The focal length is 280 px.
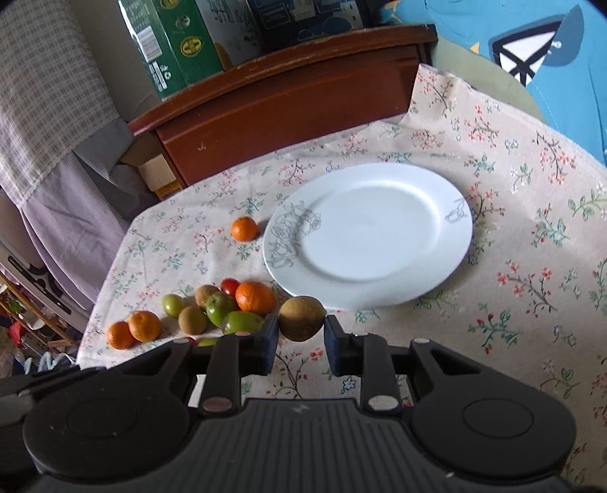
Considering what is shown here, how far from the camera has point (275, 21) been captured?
46.0 cm

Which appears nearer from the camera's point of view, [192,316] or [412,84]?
[192,316]

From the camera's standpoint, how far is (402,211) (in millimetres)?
269

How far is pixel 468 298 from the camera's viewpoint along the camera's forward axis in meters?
0.186

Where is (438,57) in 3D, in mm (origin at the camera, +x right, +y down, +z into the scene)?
(207, -295, 308)

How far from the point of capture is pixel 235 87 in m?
0.337

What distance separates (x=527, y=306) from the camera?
15.9cm

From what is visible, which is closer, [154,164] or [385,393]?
[385,393]

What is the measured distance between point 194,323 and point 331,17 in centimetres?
59.6

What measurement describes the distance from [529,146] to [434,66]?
0.232 meters

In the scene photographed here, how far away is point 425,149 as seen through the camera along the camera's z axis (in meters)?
0.339

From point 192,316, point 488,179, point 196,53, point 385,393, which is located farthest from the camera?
point 196,53

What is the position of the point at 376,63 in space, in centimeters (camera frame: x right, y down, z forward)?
(11.2, -28.0, 33.3)

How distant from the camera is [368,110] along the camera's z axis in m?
0.389

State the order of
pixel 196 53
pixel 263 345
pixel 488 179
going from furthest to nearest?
1. pixel 196 53
2. pixel 488 179
3. pixel 263 345

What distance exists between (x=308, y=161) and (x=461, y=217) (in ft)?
0.755

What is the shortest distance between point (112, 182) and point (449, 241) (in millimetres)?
631

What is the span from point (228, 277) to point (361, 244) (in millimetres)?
139

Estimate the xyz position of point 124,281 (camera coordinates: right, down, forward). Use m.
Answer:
(-0.257, 0.038, 0.356)

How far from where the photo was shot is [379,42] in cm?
29.8

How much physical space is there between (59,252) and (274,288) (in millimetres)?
616

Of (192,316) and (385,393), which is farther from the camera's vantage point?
(192,316)

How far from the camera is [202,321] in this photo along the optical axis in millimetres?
241
